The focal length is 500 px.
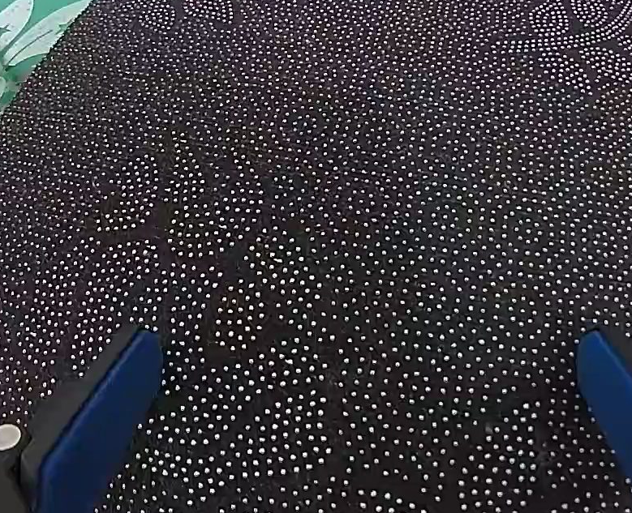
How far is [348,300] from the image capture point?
0.367 feet

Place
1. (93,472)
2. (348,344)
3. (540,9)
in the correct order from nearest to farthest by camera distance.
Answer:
(93,472) < (348,344) < (540,9)

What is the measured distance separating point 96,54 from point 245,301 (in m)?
0.116

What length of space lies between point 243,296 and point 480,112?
0.082m

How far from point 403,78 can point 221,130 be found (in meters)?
0.056

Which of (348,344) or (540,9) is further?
(540,9)

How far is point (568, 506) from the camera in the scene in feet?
0.276

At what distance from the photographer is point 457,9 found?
15.2 cm

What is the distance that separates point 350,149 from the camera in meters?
0.130

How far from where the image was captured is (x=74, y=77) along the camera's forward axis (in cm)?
15.7

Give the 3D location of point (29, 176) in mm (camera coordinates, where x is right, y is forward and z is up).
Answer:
(-92, 139, 22)

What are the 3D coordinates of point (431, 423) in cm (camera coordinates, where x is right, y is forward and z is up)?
(2.3, 9.7, -3.5)

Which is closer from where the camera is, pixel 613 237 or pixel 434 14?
pixel 613 237

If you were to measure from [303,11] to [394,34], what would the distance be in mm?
35

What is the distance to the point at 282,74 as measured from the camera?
14.6 centimetres

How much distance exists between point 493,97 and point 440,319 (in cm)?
7.0

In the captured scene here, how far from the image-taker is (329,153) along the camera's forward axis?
130mm

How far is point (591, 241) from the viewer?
4.31 inches

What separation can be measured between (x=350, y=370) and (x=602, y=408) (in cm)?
5.3

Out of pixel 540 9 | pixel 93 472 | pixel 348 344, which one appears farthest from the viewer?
pixel 540 9

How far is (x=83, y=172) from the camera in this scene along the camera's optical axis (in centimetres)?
13.7

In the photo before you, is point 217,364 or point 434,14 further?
point 434,14

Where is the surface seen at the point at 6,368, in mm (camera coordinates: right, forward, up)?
(-82, 111, -32)
